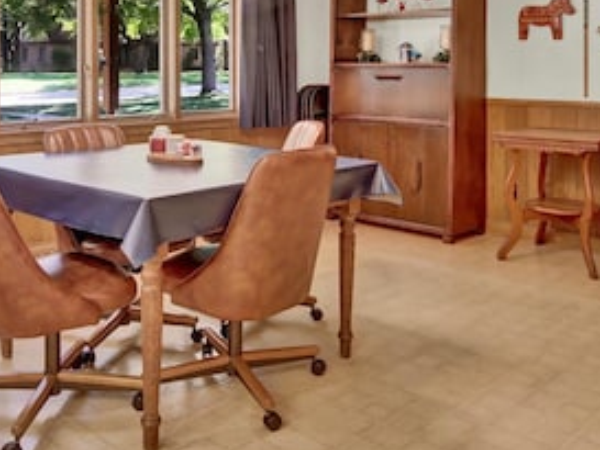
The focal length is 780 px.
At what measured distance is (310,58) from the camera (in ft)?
20.8

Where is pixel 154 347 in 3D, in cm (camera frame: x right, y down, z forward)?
(-46, 38, 247)

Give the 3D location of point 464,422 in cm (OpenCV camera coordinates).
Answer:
(55, 66, 270)

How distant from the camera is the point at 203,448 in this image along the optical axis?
2.47m

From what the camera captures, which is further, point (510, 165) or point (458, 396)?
point (510, 165)

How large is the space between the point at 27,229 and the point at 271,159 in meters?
2.72

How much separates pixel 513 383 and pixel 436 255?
207 cm

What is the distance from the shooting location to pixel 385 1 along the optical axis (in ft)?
20.1

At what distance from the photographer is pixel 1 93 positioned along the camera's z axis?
14.5 feet

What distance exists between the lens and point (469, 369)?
316cm

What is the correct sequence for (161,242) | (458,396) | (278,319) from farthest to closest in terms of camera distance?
(278,319) → (458,396) → (161,242)

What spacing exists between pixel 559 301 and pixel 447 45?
2.29 metres

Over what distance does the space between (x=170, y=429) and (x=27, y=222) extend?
2451mm

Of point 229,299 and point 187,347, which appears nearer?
point 229,299

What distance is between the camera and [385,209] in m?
5.95

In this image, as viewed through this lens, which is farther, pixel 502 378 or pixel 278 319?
pixel 278 319

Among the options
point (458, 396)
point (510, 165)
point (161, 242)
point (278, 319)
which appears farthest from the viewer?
point (510, 165)

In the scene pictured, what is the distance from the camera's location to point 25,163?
308 cm

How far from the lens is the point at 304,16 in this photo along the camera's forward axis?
623 centimetres

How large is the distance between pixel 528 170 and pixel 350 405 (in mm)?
3211

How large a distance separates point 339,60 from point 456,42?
1091mm

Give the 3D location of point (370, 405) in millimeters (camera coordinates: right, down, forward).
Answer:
(244, 632, 2822)

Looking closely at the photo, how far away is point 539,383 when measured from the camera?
9.96 ft
